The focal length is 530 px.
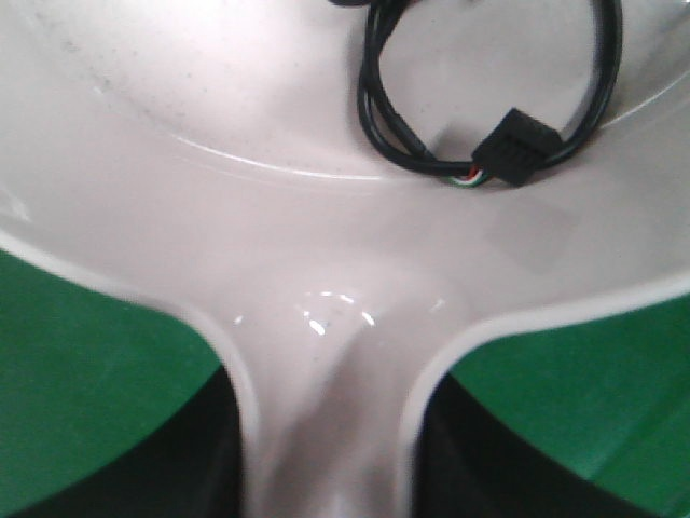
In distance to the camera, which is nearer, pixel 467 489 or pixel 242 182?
pixel 467 489

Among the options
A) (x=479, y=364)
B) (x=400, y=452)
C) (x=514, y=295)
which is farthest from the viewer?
(x=479, y=364)

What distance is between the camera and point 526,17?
5.51 inches

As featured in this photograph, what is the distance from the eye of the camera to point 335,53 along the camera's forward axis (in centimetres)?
14.9

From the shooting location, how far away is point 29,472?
0.824 feet

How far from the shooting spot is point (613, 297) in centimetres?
9.8

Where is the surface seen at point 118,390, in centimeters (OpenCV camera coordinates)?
(-9.1, 6.6, 23.1)

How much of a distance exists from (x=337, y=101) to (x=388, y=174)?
26mm

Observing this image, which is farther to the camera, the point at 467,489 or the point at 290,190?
the point at 290,190

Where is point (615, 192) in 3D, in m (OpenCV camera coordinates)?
(0.064, -0.010, 0.121)

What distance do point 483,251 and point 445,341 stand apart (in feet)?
0.117

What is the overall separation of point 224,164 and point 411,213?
0.056 meters

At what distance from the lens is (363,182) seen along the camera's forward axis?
0.525 feet

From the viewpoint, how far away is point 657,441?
210 mm

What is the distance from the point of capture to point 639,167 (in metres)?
0.124

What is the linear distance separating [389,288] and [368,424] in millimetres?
36

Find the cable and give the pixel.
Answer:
(491, 151)

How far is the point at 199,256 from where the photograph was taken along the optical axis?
12.6 cm
